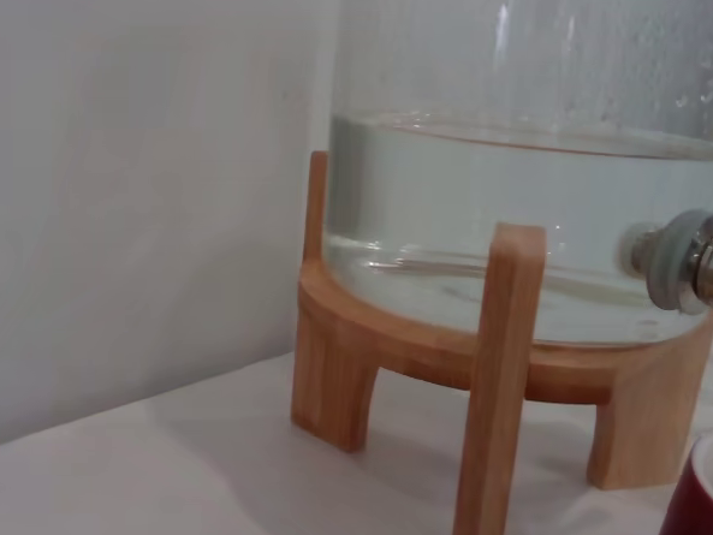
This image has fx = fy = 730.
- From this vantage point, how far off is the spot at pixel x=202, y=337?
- 42.1 centimeters.
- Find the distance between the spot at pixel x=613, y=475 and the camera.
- 34.4 centimeters.
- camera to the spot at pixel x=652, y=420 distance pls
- 33.8 centimeters.
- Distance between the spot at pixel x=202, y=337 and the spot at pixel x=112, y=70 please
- 15.8 centimeters.
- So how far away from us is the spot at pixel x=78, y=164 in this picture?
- 33.5 centimeters.
